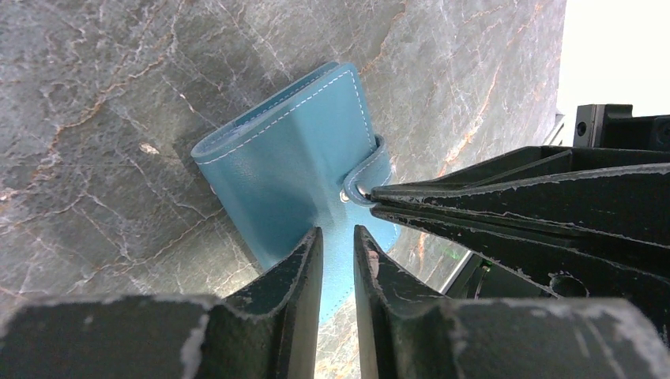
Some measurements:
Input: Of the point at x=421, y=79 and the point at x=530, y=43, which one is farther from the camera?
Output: point at x=530, y=43
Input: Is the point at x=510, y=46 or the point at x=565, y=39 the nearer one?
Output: point at x=510, y=46
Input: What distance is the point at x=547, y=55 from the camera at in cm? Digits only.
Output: 38.1
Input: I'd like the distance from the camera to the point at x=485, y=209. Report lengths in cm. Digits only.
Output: 11.5
